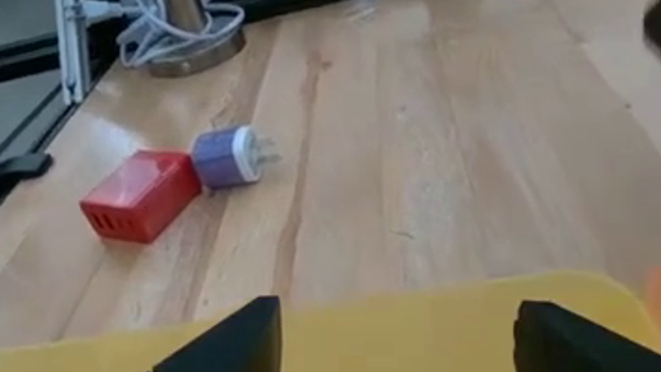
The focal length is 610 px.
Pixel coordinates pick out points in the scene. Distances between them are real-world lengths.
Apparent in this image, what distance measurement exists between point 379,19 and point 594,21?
0.181 metres

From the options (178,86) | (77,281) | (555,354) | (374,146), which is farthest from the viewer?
(178,86)

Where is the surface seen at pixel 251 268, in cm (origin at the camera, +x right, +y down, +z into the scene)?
(-4.0, 4.2, 30.3)

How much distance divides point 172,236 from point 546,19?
1.035ft

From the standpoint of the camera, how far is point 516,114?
358mm

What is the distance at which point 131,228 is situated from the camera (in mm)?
341

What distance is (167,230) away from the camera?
349mm

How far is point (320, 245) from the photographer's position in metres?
0.304

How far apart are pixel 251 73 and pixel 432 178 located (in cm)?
23.8

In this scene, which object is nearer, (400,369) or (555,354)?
(555,354)

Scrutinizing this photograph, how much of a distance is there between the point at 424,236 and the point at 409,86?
160mm

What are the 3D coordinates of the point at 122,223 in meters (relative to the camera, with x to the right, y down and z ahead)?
(-0.117, 0.021, 0.341)

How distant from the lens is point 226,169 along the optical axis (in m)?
0.358

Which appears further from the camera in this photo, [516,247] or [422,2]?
[422,2]

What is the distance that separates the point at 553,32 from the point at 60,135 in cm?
39.7

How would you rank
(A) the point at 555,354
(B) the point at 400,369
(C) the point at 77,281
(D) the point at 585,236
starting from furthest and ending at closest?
(C) the point at 77,281 > (D) the point at 585,236 > (B) the point at 400,369 > (A) the point at 555,354

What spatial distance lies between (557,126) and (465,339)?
200 mm

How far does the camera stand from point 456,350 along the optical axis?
179 mm

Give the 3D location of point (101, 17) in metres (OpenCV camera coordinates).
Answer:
(-0.220, -0.161, 0.592)

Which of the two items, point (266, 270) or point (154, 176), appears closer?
point (266, 270)

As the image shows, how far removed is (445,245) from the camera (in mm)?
281

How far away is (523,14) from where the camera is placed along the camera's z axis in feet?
1.553

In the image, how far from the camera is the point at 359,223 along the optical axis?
312 mm
